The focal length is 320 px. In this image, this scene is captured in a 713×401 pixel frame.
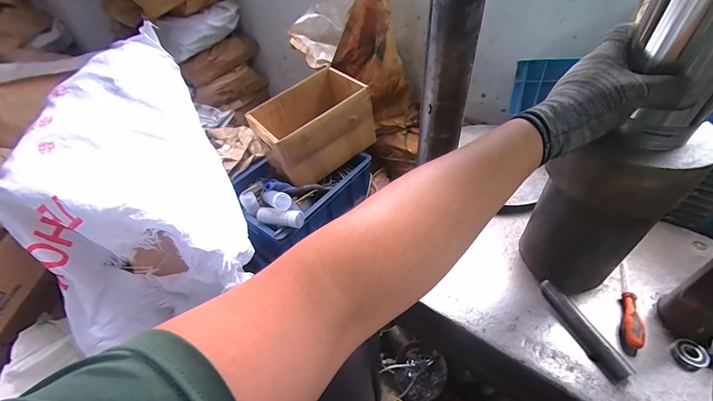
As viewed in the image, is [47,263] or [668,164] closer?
[668,164]

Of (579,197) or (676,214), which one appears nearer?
(579,197)

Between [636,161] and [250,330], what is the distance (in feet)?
1.26

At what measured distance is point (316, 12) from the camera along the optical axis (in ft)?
3.56

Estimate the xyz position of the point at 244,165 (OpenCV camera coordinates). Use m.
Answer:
(-0.360, -0.113, 1.045)

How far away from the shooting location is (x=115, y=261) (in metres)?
0.67

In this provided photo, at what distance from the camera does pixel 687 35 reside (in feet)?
0.92

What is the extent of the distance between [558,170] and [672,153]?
0.10m

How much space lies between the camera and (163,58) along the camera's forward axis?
967 mm

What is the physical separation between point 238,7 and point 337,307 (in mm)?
1725

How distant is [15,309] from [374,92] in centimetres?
107.4

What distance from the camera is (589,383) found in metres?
0.41

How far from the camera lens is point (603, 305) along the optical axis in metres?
0.48

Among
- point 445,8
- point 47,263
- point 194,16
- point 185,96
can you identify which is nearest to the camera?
point 445,8

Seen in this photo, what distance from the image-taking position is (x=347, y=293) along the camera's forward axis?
0.21 meters

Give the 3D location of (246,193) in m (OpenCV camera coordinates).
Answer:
(-0.300, -0.020, 0.882)

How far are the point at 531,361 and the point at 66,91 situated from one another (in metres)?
1.12

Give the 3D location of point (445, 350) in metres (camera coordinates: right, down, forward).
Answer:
(0.222, 0.373, 0.806)

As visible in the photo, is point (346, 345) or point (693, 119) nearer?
point (346, 345)

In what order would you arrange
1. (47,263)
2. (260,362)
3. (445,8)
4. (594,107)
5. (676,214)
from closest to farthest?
(260,362) → (594,107) → (445,8) → (47,263) → (676,214)

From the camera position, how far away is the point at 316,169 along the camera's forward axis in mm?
986

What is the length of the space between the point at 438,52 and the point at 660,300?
0.48 metres

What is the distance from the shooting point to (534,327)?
0.46 m
